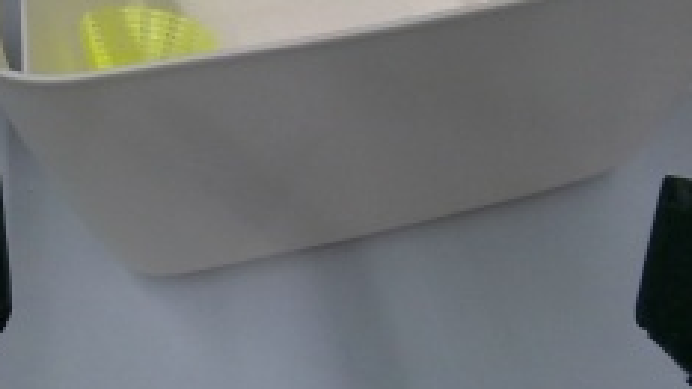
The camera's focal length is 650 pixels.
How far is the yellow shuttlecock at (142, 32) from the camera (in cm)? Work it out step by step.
Physical size: about 4.7 cm
Opposite edges: (86, 42), (194, 24)
Size in the image = sqrt((194 - 86)^2 + (42 - 24)^2) = 109 px
Distance from the camera = focal length * physical size / size in the image = 650 * 4.7 / 109 = 28.0 cm
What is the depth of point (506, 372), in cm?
24.7
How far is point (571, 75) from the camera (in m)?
0.193
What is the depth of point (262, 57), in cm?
15.0
